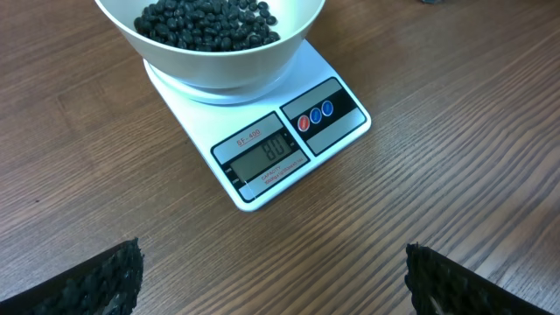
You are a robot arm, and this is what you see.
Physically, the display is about 5.1 cm in length.
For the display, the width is 2.0 cm.
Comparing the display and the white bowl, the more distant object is the display.
